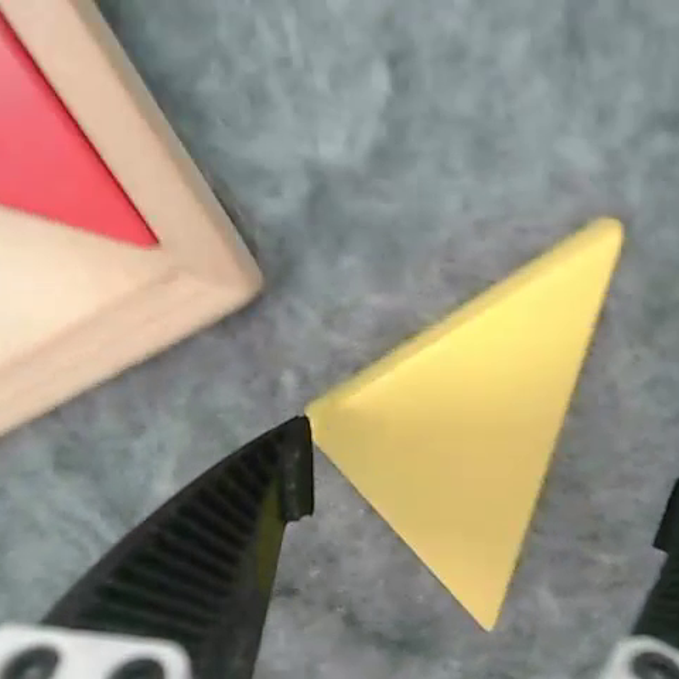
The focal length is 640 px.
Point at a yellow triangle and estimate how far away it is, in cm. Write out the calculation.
Position in the image: (442, 432)
Opposite edges: (373, 365), (559, 427)
Size in the image = sqrt((559 - 373)**2 + (427 - 365)**2) = 196 px
Real size ~ 3.9 cm
Depth = focal length * real size / size in the image = 640 * 3.9 / 196 = 12.7 cm
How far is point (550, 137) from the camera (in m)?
0.109
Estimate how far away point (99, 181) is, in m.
0.104
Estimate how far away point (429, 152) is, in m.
0.110
